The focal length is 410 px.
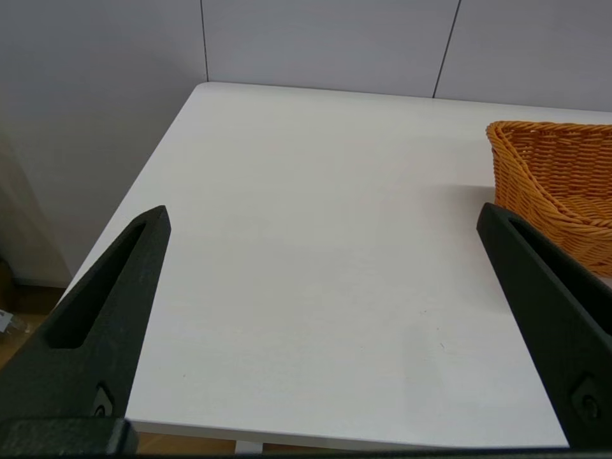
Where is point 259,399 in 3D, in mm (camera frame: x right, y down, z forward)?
(-33, 122, 292)

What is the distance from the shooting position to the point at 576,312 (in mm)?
80

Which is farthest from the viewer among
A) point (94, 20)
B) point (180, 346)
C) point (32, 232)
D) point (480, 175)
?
point (32, 232)

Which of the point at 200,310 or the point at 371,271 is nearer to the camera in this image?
the point at 200,310

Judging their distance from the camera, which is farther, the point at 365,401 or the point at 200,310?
the point at 200,310

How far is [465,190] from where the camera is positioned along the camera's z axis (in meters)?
0.518

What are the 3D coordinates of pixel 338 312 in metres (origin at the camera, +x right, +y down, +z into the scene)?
(0.028, 0.072, 0.356)

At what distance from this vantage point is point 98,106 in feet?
2.437

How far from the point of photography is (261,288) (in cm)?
37.2

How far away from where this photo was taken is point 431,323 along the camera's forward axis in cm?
35.5

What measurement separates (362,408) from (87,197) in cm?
81.9

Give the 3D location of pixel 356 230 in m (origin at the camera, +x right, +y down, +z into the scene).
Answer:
(0.053, 0.001, 0.443)

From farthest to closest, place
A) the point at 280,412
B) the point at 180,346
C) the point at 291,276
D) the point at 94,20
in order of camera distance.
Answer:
the point at 94,20 > the point at 291,276 > the point at 180,346 > the point at 280,412

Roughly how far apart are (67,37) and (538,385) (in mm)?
792

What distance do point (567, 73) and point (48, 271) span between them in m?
1.268

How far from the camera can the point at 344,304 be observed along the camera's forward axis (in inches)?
14.34

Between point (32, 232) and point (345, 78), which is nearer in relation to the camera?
point (345, 78)

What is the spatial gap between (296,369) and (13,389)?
10.48 inches

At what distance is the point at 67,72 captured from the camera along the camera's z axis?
70.3 centimetres

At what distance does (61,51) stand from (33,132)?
0.196 m

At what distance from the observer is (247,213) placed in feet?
1.479

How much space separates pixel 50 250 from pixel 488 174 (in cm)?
103.4

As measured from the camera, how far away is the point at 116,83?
714mm
